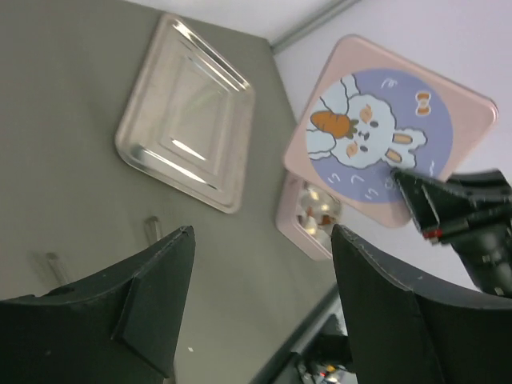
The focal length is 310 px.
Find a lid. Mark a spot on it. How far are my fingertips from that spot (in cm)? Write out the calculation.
Where the fingertips would meet: pixel (262, 232), depth ~ 14.9 cm
Lid: pixel (381, 114), depth ~ 34.4 cm
Forward = object depth - fingertip depth = 34.4 - 14.9 = 19.5 cm
Right of the fingertips ~ 13.3 cm
Down from the fingertips ~ -10.6 cm
Distance = sqrt(forward**2 + right**2 + down**2) = sqrt(19.5**2 + 13.3**2 + (-10.6)**2) = 25.9 cm
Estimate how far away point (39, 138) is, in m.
0.39
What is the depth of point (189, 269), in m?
0.14
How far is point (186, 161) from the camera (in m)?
0.55
